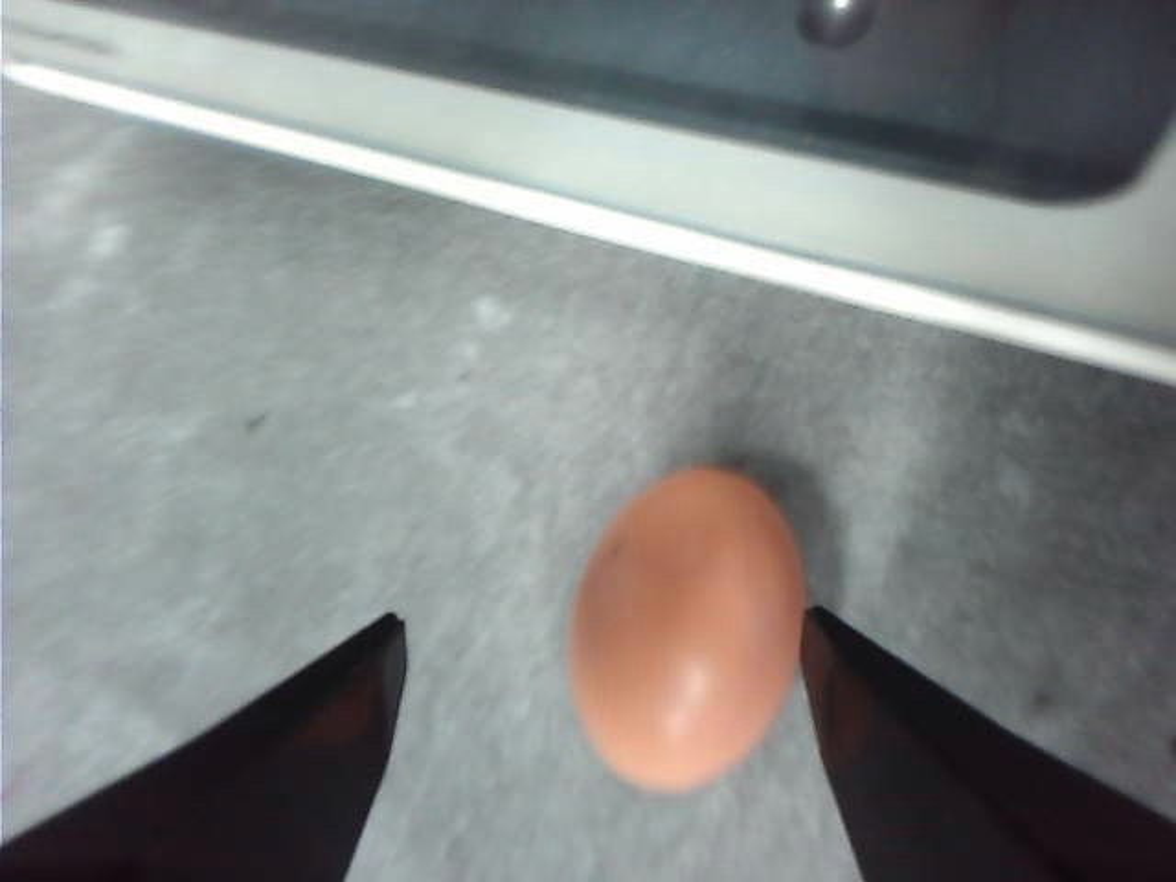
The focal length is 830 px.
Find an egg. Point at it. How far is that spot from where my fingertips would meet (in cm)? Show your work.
Where the fingertips would meet: at (609, 637), depth: about 12.3 cm
Egg: at (688, 607), depth: about 14.3 cm
Ahead = object depth - fingertip depth = 14.3 - 12.3 = 2.0 cm
Right of the fingertips: about 1.4 cm
Down from the fingertips: about 0.0 cm
Total distance = sqrt(ahead^2 + right^2 + down^2) = sqrt(2.0^2 + 1.4^2 + 0.0^2) = 2.4 cm
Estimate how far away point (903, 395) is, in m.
0.177
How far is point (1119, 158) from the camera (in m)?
0.098
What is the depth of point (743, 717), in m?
0.142
